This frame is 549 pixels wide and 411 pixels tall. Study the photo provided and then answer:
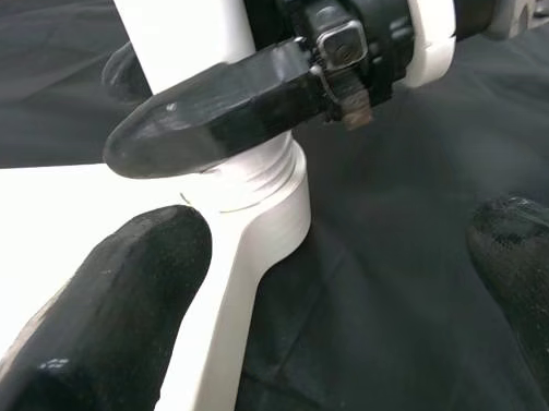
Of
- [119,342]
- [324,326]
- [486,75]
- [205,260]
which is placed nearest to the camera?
[119,342]

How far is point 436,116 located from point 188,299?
23.1 cm

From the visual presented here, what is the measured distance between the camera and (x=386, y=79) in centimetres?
12.9

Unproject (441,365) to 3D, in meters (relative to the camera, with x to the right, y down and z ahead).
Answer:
(0.065, 0.062, 0.173)

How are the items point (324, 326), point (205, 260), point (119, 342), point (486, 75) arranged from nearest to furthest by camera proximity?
1. point (119, 342)
2. point (205, 260)
3. point (324, 326)
4. point (486, 75)

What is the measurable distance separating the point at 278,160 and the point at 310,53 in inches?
2.71

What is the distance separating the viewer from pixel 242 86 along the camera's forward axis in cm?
11.7

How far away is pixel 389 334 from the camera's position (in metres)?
0.186

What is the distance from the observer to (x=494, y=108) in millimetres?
273

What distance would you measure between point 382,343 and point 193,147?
4.55 inches

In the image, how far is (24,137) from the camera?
327 mm

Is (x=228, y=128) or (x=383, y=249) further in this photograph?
(x=383, y=249)

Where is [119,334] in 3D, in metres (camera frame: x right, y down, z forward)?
(-0.021, 0.018, 0.064)

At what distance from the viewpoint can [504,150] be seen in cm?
24.5

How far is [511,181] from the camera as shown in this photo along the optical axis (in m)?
0.230

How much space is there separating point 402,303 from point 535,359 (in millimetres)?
122

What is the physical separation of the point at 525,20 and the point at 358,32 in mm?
56

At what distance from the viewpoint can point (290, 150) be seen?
0.636 ft

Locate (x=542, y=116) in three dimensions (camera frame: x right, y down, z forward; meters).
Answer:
(0.162, -0.054, 0.261)

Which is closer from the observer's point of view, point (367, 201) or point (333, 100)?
point (333, 100)

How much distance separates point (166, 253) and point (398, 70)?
0.087 metres

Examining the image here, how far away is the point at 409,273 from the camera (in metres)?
0.204

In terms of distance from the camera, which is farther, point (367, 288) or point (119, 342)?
point (367, 288)
